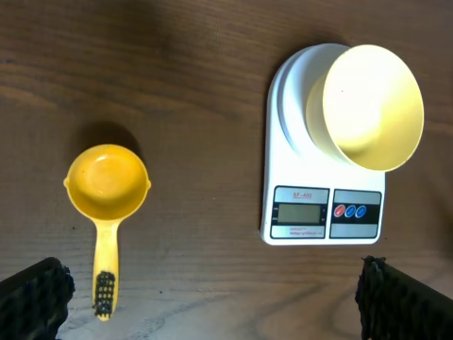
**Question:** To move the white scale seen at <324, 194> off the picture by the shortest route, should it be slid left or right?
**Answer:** Right.

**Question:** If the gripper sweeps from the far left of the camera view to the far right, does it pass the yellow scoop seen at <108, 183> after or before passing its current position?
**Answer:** Before.

